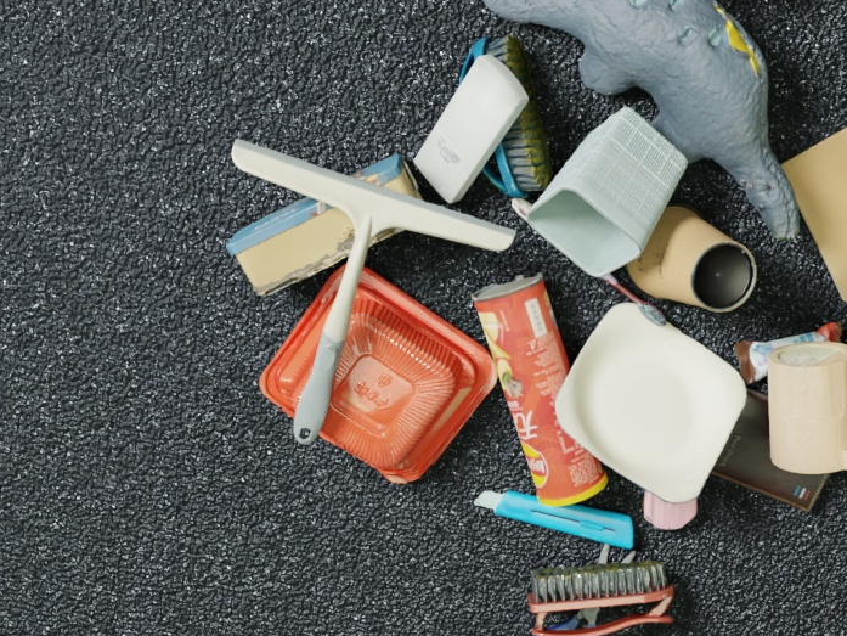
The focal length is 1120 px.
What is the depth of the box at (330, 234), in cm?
99.9
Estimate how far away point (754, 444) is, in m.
1.10
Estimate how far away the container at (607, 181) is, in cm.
98.0
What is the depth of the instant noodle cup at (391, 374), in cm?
104.5
